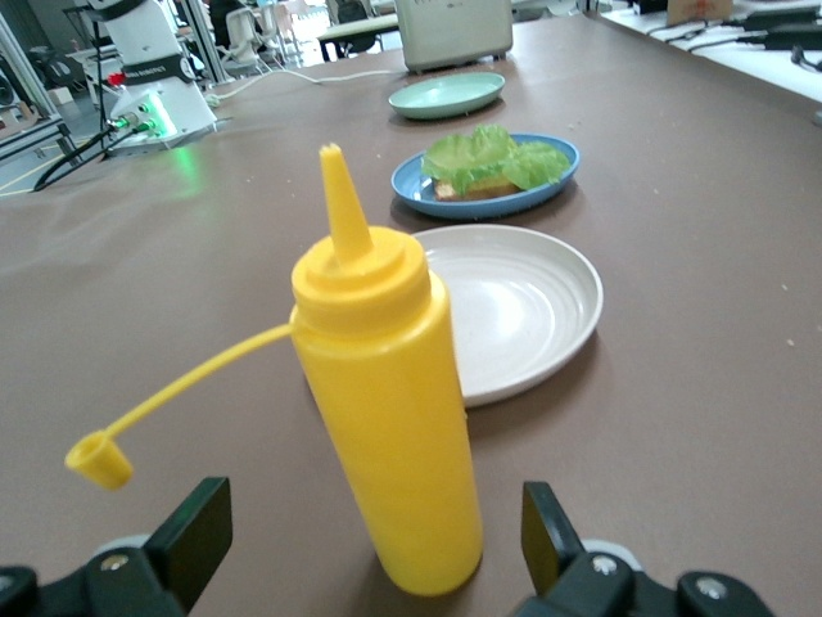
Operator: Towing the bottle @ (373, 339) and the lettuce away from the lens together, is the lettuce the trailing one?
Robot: no
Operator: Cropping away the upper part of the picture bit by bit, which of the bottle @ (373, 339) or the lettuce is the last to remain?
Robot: the bottle
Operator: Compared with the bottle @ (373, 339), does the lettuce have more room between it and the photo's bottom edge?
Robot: yes
